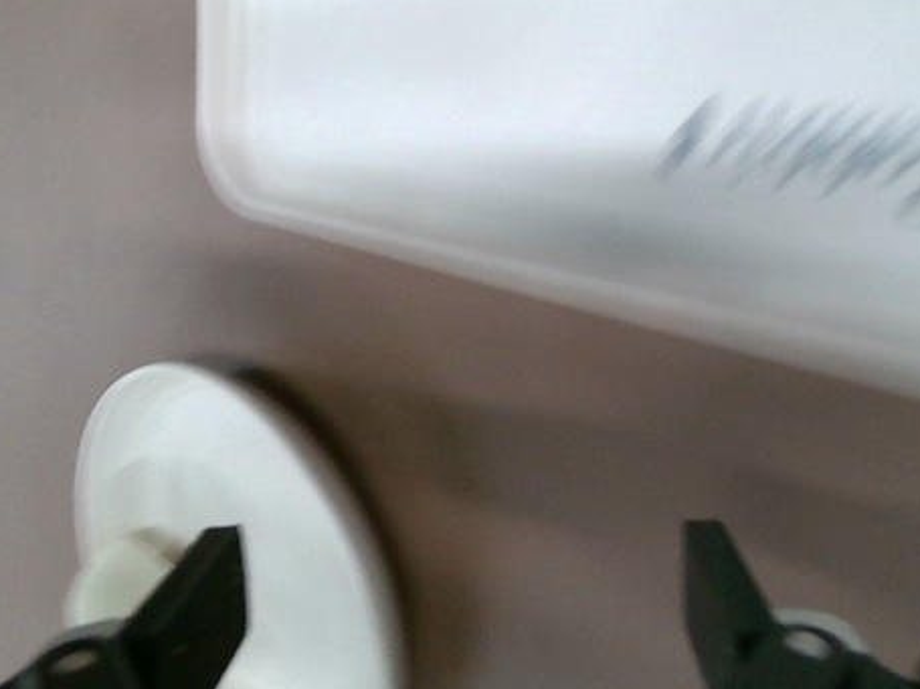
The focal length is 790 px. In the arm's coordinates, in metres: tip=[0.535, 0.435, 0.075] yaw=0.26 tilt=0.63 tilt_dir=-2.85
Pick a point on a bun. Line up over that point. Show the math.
Bun: at (118, 582)
Where the gripper would land: (631, 432)
Error right in the picture ≈ -0.232 m
Error up in the picture ≈ -0.106 m
Picture right, in the arm's axes = (cos(yaw), sin(yaw)) = (cos(0.26), sin(0.26)) = (0.966, 0.257)
Picture up, in the arm's axes = (-sin(yaw), cos(yaw)) = (-0.257, 0.966)
Move = error right * picture right + error up * picture up = -0.232 * (0.966, 0.257) + (-0.106) * (-0.257, 0.966) = (-0.197, -0.162) m
Target = tip + move = (0.535, 0.435) + (-0.197, -0.162) = (0.338, 0.273) m
Length of the move = sqrt((-0.197)^2 + (-0.162)^2) = 0.255 m
Lined up before the move (within 0.02 m)? 0.255 >= 0.02, so no
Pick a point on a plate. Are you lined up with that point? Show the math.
Plate: at (269, 546)
Where the gripper would land: (631, 432)
Error right in the picture ≈ -0.145 m
Error up in the picture ≈ -0.070 m
Picture right, in the arm's axes = (cos(yaw), sin(yaw)) = (cos(0.26), sin(0.26)) = (0.966, 0.257)
Picture up, in the arm's axes = (-sin(yaw), cos(yaw)) = (-0.257, 0.966)
Move = error right * picture right + error up * picture up = -0.145 * (0.966, 0.257) + (-0.070) * (-0.257, 0.966) = (-0.122, -0.105) m
Target = tip + move = (0.535, 0.435) + (-0.122, -0.105) = (0.413, 0.330) m
Length of the move = sqrt((-0.122)^2 + (-0.105)^2) = 0.161 m
Lined up (within 0.02 m)? 0.161 >= 0.02, so no
